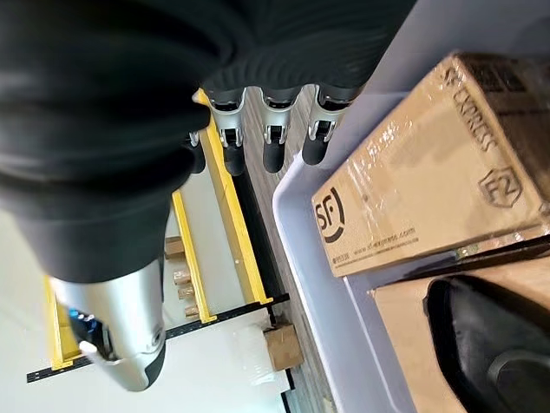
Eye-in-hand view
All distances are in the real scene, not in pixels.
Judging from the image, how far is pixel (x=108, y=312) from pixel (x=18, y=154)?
1.5 in
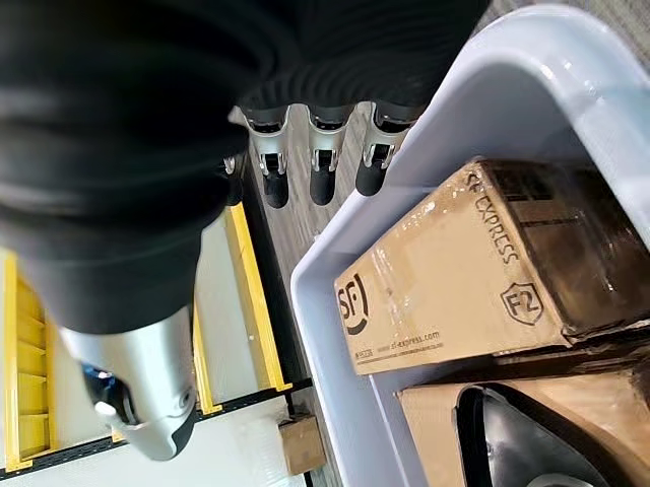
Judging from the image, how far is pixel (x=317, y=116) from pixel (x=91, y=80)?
3.3 in
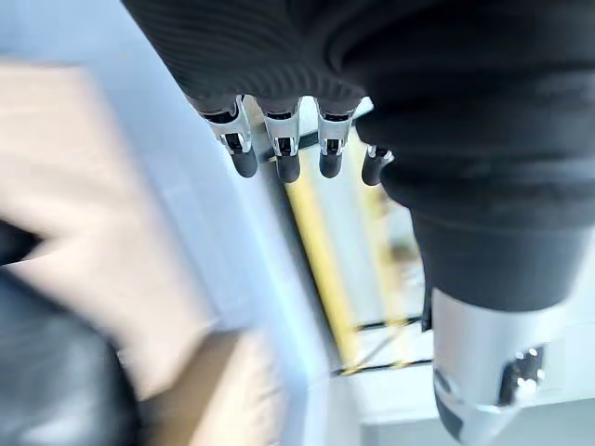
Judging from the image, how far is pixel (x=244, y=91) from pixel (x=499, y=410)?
4.3 in
